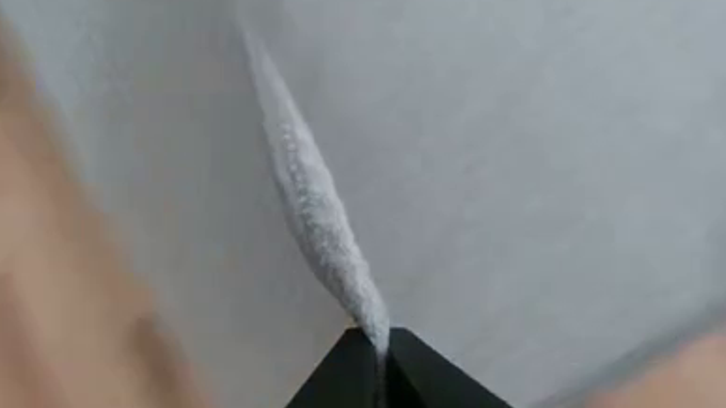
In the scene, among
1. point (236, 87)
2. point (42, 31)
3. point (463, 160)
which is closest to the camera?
point (463, 160)

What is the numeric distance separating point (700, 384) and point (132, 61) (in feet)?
0.767

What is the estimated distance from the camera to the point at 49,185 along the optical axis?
0.253m

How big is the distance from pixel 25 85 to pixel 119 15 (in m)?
0.054

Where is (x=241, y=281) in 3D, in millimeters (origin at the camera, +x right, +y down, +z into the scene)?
(-44, 28, 220)

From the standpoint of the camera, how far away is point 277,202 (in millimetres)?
221

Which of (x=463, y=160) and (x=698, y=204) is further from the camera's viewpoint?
(x=463, y=160)

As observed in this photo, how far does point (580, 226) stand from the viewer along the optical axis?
0.632 ft

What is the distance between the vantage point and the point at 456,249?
7.94 inches

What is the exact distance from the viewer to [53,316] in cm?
24.0

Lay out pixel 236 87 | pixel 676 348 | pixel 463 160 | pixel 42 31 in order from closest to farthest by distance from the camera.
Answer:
pixel 676 348 < pixel 463 160 < pixel 236 87 < pixel 42 31

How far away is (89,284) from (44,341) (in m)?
0.031

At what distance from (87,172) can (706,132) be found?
224mm

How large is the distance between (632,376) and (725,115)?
8.2cm

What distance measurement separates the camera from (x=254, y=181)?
0.742ft

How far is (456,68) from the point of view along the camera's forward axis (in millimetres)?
214

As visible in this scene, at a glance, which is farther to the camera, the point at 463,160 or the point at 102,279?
the point at 102,279

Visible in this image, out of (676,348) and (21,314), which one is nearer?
(676,348)

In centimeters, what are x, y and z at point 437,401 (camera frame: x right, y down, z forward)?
(0.9, 2.5, 7.5)

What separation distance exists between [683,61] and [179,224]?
17.9cm

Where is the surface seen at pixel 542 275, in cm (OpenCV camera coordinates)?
(5.6, 2.3, 19.3)

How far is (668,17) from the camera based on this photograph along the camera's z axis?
198 millimetres

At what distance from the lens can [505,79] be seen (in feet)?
0.683
